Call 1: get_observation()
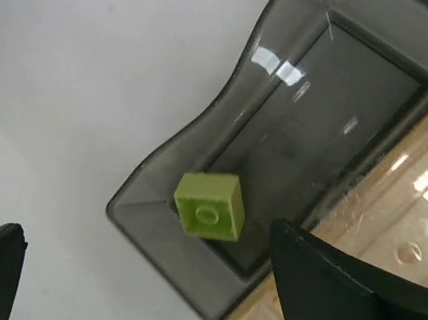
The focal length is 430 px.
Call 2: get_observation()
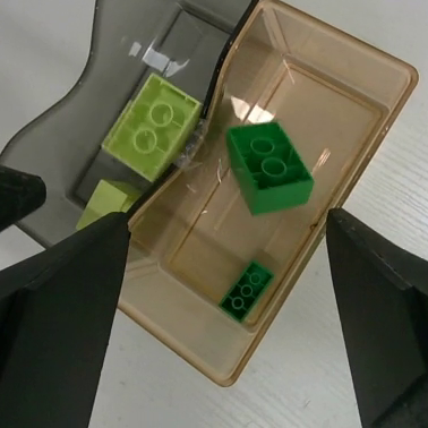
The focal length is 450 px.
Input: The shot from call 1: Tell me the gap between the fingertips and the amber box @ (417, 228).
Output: 14.9cm
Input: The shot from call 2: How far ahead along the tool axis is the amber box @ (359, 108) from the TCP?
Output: 10.4cm
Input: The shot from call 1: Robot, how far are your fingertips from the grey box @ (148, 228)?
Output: 7.7cm
